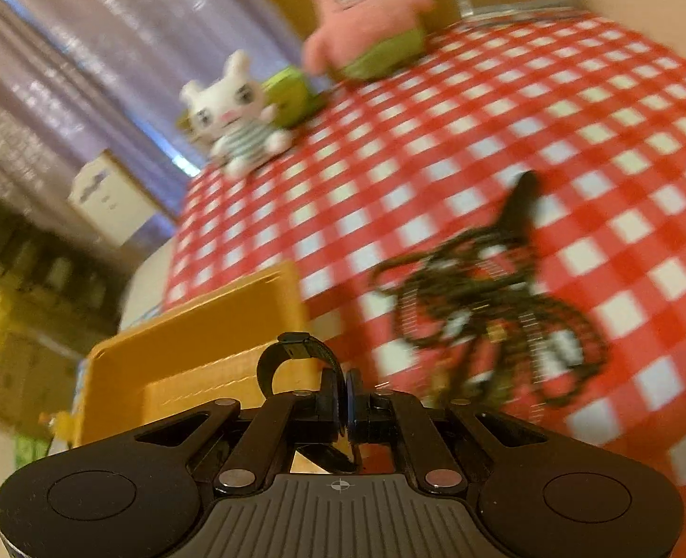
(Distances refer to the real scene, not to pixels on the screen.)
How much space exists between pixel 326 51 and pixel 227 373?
483 mm

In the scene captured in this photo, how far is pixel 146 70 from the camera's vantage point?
1129 millimetres

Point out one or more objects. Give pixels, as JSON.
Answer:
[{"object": "black ring-shaped bangle", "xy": [294, 350]}, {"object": "tangled dark wooden bead necklaces", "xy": [487, 306]}]

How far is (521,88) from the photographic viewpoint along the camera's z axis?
0.344 metres

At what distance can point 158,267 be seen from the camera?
135.4 cm

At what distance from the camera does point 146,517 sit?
40mm

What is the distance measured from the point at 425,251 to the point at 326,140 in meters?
0.283

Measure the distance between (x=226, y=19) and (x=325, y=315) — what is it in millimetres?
1358

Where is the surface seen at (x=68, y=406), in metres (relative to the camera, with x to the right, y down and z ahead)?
(-1.149, 0.522, 1.066)

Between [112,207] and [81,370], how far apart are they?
0.739 m

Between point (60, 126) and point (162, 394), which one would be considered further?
point (60, 126)

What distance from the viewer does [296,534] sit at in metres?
0.042

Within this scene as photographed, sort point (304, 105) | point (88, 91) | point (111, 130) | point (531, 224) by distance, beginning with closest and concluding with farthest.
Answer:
point (531, 224)
point (304, 105)
point (88, 91)
point (111, 130)

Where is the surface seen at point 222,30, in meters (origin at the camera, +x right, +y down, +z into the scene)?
(-0.477, -0.996, 1.092)

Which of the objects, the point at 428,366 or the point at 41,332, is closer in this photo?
the point at 428,366

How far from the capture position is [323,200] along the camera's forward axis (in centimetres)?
41.5

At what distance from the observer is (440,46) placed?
0.488 meters

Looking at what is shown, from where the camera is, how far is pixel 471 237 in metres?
0.278
